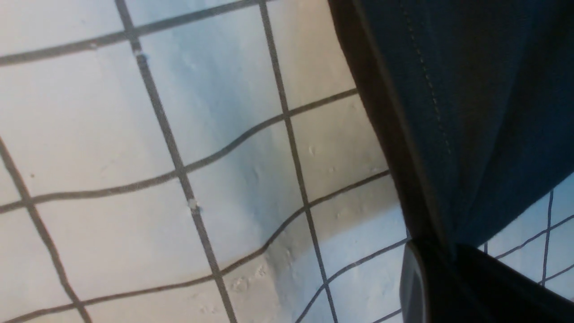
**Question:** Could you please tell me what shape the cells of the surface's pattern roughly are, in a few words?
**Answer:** Roughly square

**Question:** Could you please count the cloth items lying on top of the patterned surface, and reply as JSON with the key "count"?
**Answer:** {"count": 1}

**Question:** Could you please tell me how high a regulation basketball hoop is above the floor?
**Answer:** A regulation basketball hoop is 10 feet (about 3.05 metres) above the floor.

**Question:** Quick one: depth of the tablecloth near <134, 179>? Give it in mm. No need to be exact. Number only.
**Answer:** 136

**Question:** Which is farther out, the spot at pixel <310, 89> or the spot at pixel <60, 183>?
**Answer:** spot at pixel <310, 89>

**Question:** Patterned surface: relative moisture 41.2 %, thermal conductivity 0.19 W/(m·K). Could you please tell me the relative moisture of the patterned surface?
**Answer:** 41.2 %

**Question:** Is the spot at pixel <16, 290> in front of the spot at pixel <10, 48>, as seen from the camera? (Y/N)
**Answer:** N.

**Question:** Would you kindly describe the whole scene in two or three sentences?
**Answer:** A dark blue piece of fabric with a visible line of stitching lies on a whitish, wrinkled surface crossed by dark grid lines. Part of a black gripper is at the bottom edge, right next to the fabric.

